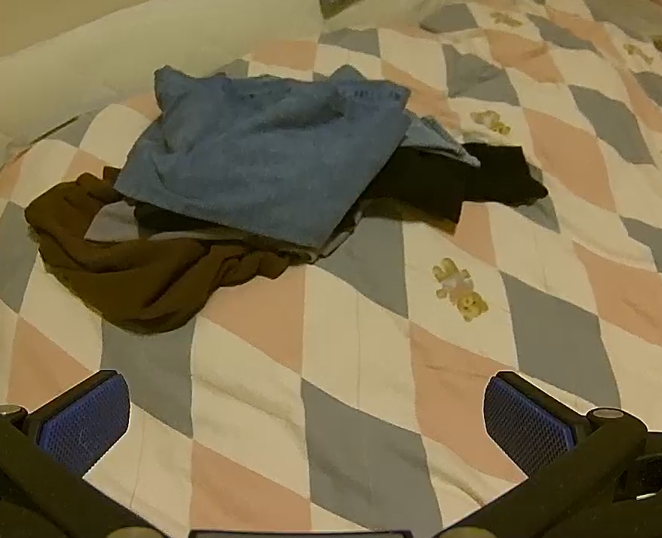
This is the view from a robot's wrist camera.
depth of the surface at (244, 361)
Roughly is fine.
58 cm.
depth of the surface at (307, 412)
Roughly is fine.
55 cm.
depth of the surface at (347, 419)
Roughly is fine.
55 cm.
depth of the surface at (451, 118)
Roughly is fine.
87 cm.
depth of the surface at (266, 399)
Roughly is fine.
56 cm.
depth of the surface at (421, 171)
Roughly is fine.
70 cm.
